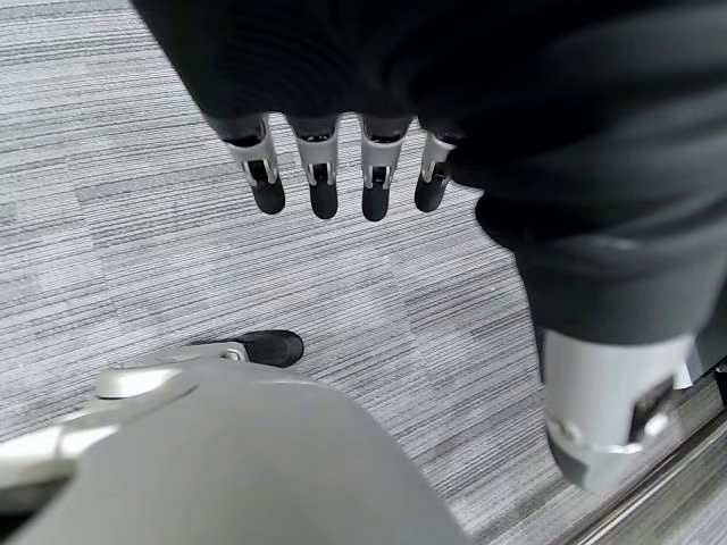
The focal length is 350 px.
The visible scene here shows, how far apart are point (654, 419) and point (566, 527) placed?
0.94 meters

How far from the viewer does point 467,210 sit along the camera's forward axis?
76.9 cm

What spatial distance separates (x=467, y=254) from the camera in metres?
0.76

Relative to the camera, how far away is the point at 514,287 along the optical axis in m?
0.80

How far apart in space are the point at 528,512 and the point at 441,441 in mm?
262

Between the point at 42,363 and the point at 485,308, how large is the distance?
75.9 centimetres

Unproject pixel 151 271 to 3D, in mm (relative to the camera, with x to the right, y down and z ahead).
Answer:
(-341, -32, 555)

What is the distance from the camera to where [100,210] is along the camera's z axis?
0.54 meters

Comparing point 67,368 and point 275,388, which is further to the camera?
point 67,368

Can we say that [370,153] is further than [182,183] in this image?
No

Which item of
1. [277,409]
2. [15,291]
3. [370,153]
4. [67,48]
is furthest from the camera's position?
[67,48]

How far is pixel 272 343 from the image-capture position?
57.9cm

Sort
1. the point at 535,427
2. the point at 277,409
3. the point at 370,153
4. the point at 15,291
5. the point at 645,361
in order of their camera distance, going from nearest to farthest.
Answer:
1. the point at 645,361
2. the point at 277,409
3. the point at 370,153
4. the point at 15,291
5. the point at 535,427

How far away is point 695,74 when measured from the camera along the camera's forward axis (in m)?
0.04

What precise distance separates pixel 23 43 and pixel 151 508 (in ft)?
2.59

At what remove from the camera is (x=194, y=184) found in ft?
1.93

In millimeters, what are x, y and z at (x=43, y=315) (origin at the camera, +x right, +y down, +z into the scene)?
(-464, 32, 504)

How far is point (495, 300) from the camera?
2.537ft

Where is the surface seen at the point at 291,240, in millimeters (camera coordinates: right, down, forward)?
(-141, -93, 631)

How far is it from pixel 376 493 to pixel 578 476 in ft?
0.13

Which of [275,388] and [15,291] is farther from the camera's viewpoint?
[15,291]

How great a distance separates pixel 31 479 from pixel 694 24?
173 millimetres

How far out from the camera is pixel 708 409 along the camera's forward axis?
982 mm
